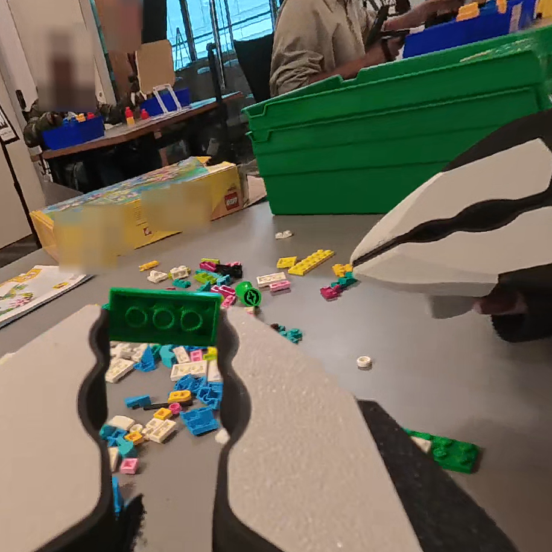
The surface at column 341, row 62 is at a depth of 2.198 m.
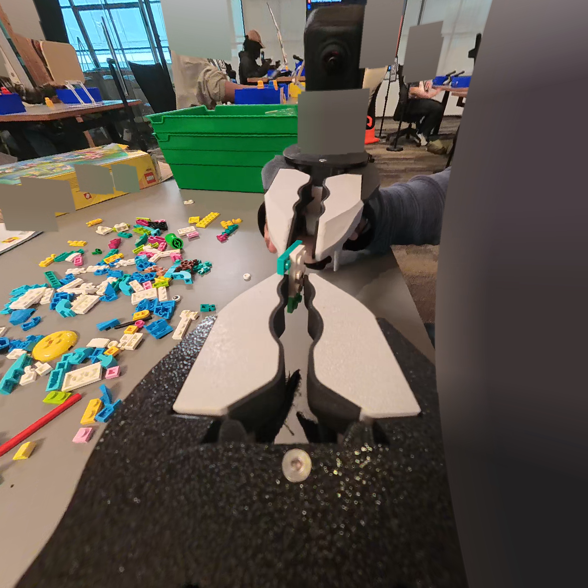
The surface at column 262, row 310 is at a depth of 0.099 m.
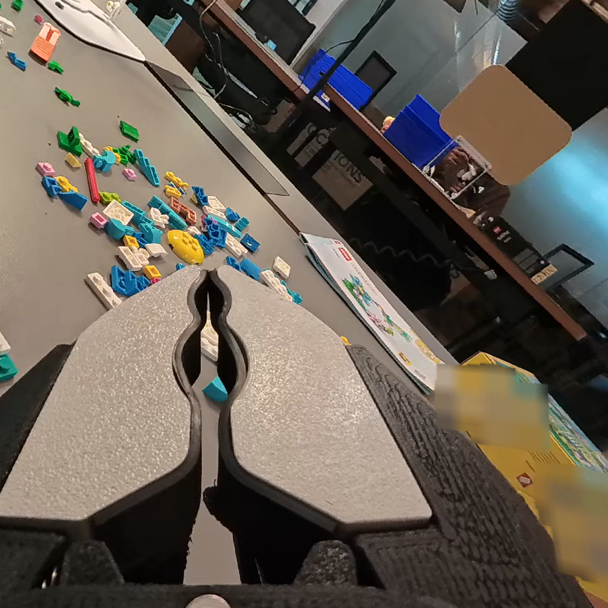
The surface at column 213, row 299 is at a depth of 0.116 m.
